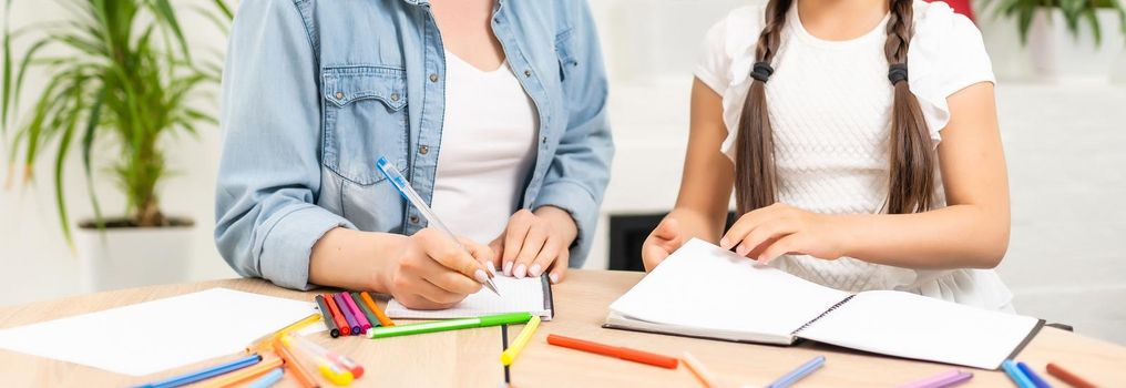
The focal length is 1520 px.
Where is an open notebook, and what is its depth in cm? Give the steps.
Pixel: (810, 310)
Endpoints: (617, 300), (1030, 337)
Apparent span = √((1030 - 617)² + (337 - 300)²) = 415 px
Real span ≈ 36.8 cm
Distance = focal length · real span / apparent span = 1520 · 36.8 / 415 = 134.8 cm
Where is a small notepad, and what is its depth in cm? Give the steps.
Pixel: (491, 302)
Endpoints: (388, 315), (551, 294)
Apparent span = √((551 - 388)² + (315 - 294)²) = 164 px
Real span ≈ 15.6 cm
Distance = focal length · real span / apparent span = 1520 · 15.6 / 164 = 144.6 cm
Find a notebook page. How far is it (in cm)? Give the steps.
Pixel: (922, 329)
Endpoints: (802, 329), (1024, 336)
Apparent span = √((1024 - 802)² + (336 - 329)²) = 222 px
Real span ≈ 19.0 cm
Distance = focal length · real span / apparent span = 1520 · 19.0 / 222 = 130.1 cm
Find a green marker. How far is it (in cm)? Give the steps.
Pixel: (448, 325)
Endpoints: (367, 334), (531, 316)
Apparent span = √((531 - 367)² + (334 - 316)²) = 165 px
Real span ≈ 14.5 cm
Distance = focal length · real span / apparent span = 1520 · 14.5 / 165 = 133.6 cm
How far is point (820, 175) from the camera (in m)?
1.670
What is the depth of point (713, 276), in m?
1.441
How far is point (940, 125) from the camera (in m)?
1.568
